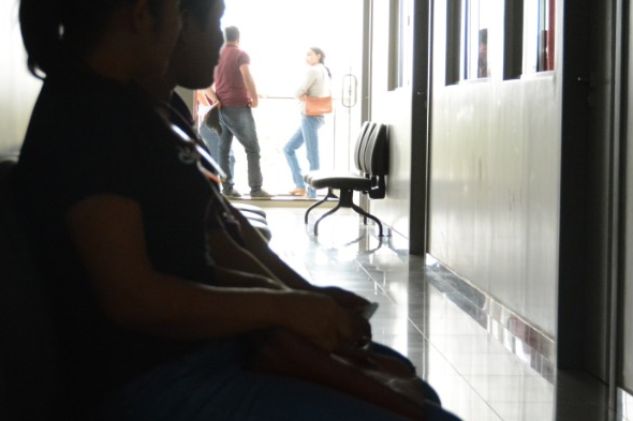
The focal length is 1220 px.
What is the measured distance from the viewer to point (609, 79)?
16.1ft

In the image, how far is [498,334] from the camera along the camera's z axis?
615 centimetres

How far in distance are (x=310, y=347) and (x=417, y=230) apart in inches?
302

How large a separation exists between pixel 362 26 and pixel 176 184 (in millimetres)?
11529

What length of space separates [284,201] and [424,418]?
40.5ft

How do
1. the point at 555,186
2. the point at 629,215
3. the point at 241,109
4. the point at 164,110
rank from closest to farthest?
the point at 164,110
the point at 629,215
the point at 555,186
the point at 241,109

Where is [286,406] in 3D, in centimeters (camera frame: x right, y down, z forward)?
(-4, 29, 182)

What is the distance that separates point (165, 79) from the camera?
2.98 metres

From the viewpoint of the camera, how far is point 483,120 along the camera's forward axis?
23.0ft

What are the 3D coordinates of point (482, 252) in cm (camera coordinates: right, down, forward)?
(95, 24, 706)

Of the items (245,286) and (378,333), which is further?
(378,333)

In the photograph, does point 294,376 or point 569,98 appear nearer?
point 294,376

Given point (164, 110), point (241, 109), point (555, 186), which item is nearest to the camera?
point (164, 110)

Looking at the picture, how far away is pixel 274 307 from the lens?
1.89 m

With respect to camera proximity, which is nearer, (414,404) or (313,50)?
(414,404)

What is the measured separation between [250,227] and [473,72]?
4693 millimetres

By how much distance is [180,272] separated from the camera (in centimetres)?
193

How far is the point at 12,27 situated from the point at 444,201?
571cm

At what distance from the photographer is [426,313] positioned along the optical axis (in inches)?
263

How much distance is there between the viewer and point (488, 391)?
16.0 feet

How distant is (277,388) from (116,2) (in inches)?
27.6

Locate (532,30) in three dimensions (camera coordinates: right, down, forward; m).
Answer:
(1.08, -0.90, 6.07)

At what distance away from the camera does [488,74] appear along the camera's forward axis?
22.9 ft
